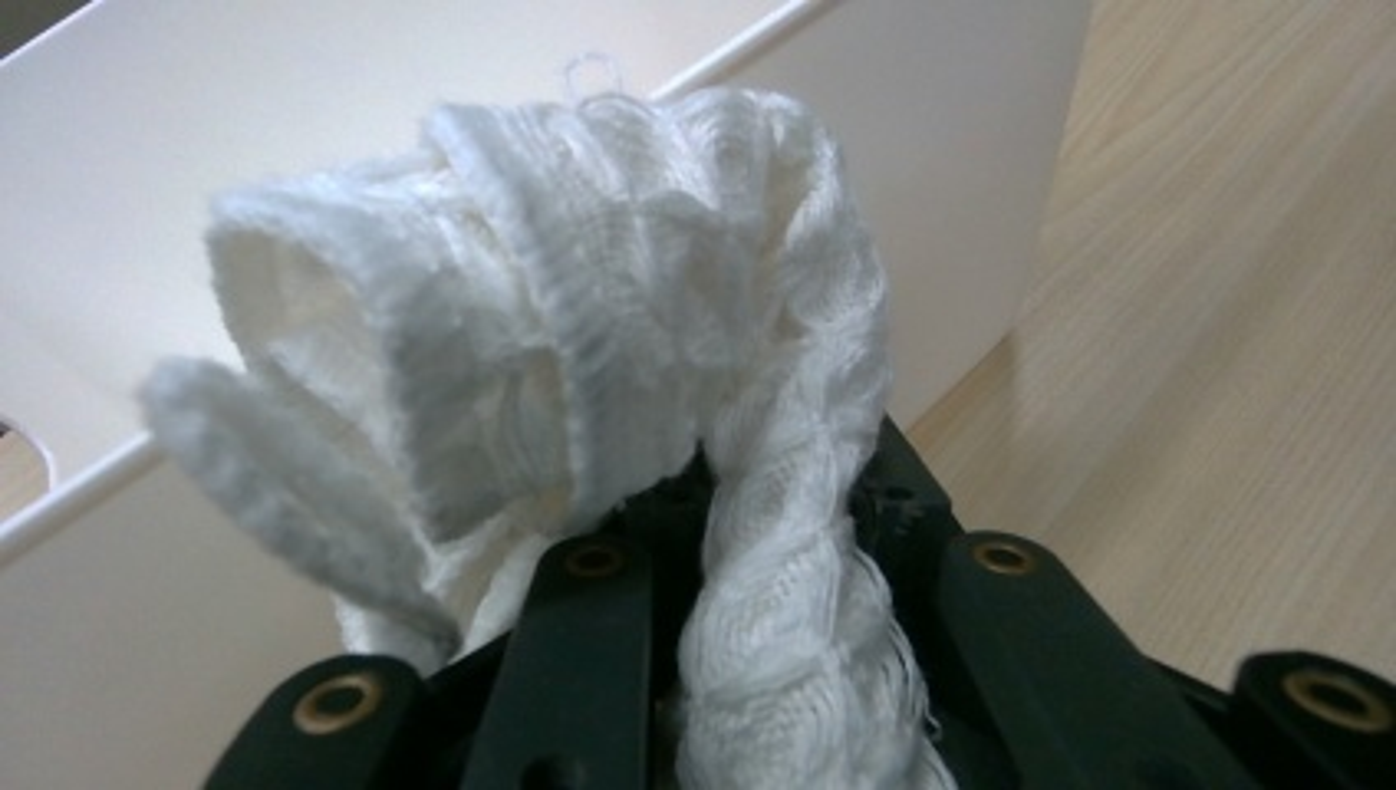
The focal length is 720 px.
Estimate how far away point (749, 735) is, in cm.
6.2
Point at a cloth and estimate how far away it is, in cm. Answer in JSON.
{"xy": [577, 314], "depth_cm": 6.1}
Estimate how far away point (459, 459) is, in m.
0.066
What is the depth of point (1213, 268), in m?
0.216
